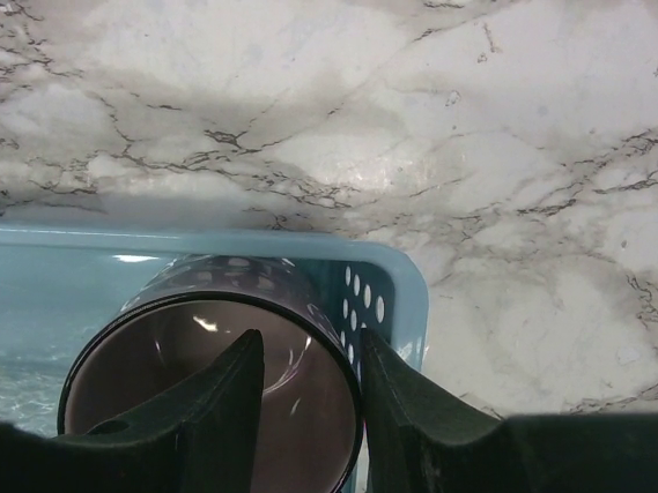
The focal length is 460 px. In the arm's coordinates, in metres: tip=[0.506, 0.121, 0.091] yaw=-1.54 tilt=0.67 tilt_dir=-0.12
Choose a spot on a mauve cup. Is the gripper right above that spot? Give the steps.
Mauve cup: pixel (205, 299)
Where the gripper would land: (300, 291)
Gap right in the image ≈ -0.029 m
Gap up in the image ≈ 0.020 m
Image right, in the arm's axes = (cos(yaw), sin(yaw)) = (cos(-1.54), sin(-1.54)) = (0.031, -1.000)
Image up, in the arm's axes = (-sin(yaw), cos(yaw)) = (1.000, 0.031)
Move = gap right × image right + gap up × image up = -0.029 × (0.031, -1.000) + 0.020 × (1.000, 0.031) = (0.019, 0.030) m
Goal = tip + move = (0.506, 0.121) + (0.019, 0.030) = (0.525, 0.151) m
Distance to move = √(0.019² + 0.030²) = 0.036 m
Lined up (within 0.02 m)? 0.036 ≥ 0.02, so no
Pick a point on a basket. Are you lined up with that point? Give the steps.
Basket: pixel (38, 289)
Where the gripper would land: (300, 291)
Gap right in the image ≈ -0.118 m
Gap up in the image ≈ 0.007 m
Image right, in the arm's axes = (cos(yaw), sin(yaw)) = (cos(-1.54), sin(-1.54)) = (0.031, -1.000)
Image up, in the arm's axes = (-sin(yaw), cos(yaw)) = (1.000, 0.031)
Move = gap right × image right + gap up × image up = -0.118 × (0.031, -1.000) + 0.007 × (1.000, 0.031) = (0.003, 0.118) m
Goal = tip + move = (0.506, 0.121) + (0.003, 0.118) = (0.509, 0.239) m
Distance to move = √(0.003² + 0.118²) = 0.118 m
Lined up (within 0.02 m)? 0.118 ≥ 0.02, so no
